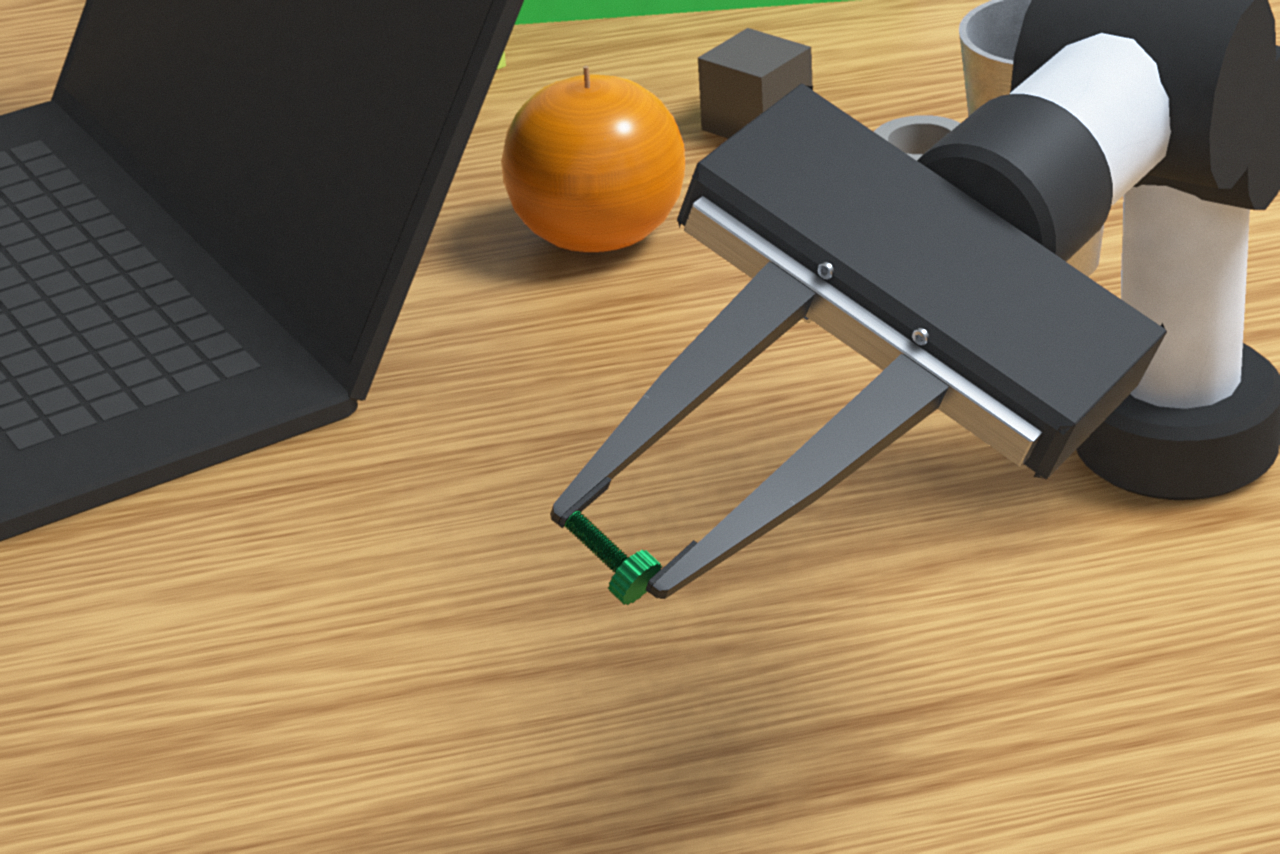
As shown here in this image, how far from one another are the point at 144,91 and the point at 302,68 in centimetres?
14.3

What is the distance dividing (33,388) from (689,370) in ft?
1.766

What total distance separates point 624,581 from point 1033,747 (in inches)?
13.35

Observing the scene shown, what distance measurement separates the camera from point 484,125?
1510 mm

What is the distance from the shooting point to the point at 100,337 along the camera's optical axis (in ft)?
4.372

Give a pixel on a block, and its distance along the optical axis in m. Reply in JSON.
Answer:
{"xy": [748, 78], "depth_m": 1.454}

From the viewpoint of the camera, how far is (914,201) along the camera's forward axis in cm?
89.7

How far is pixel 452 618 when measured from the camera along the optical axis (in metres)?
1.163

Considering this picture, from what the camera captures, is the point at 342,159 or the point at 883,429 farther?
the point at 342,159

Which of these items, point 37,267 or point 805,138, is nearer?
point 805,138

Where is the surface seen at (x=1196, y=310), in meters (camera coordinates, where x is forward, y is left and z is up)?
(1.167, -0.215, 0.045)

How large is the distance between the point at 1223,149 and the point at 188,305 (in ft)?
1.797

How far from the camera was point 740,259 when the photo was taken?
0.881 m

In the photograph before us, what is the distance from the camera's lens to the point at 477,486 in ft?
4.064

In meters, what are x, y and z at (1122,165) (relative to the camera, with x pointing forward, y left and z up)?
(0.935, -0.150, 0.081)

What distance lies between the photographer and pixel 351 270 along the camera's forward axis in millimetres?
1294

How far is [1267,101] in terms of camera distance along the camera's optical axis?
100.0 cm
